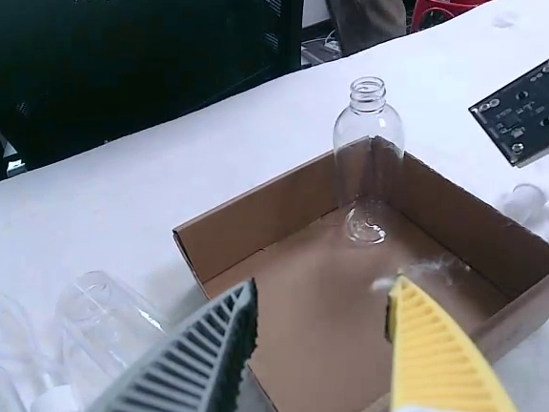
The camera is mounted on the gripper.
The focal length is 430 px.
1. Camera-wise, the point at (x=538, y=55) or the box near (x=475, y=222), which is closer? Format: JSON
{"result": "box near (x=475, y=222)"}
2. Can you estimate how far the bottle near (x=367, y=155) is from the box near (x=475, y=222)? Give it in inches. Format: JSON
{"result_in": 3.0}
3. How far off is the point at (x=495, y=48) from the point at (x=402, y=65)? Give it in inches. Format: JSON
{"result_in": 4.3}
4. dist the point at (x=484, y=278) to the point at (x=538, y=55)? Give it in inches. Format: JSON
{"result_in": 12.9}
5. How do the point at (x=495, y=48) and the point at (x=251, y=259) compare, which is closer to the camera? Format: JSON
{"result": "point at (x=251, y=259)"}
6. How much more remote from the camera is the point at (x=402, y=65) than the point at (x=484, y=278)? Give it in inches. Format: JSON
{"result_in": 8.9}
